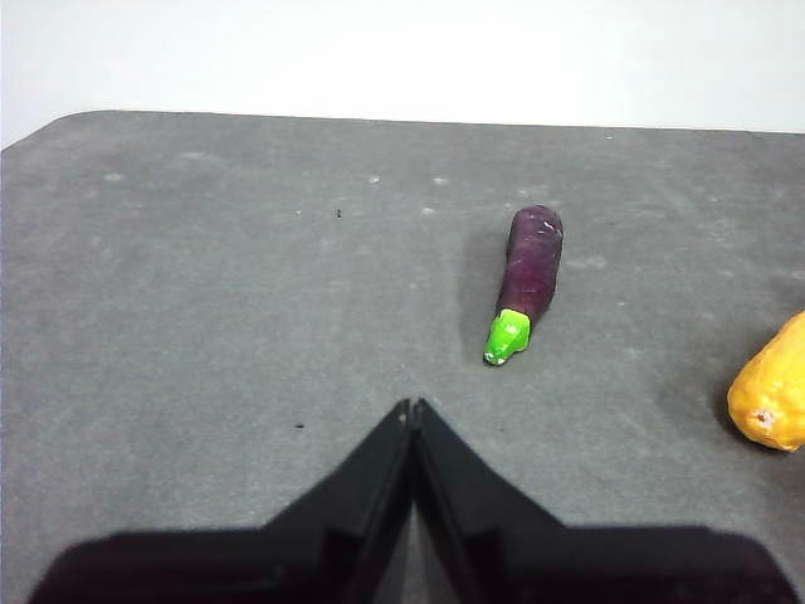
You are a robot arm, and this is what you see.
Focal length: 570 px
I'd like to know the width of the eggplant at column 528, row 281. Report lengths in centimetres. 3.3 centimetres.
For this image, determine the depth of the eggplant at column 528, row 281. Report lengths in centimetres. 34.8 centimetres.
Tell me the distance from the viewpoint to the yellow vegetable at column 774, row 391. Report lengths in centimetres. 26.8 centimetres.
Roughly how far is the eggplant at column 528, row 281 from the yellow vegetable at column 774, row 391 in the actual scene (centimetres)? 13.8 centimetres.
